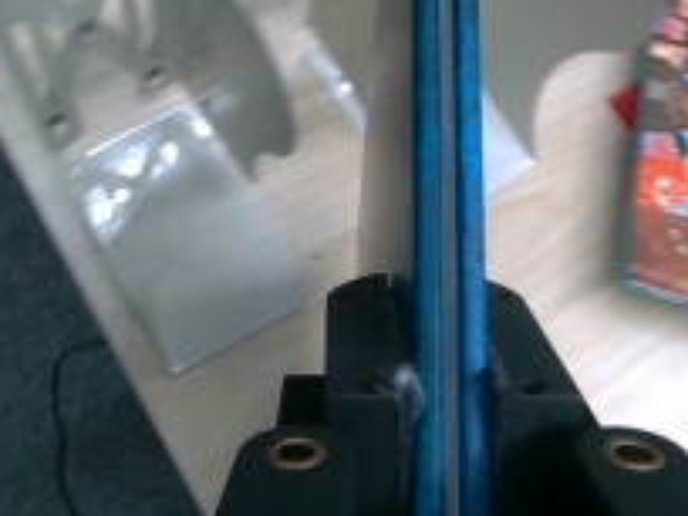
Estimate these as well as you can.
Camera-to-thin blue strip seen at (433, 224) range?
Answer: around 0.084 m
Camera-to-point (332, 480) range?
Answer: around 0.067 m
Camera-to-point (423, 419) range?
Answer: around 0.079 m
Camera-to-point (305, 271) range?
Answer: around 0.409 m
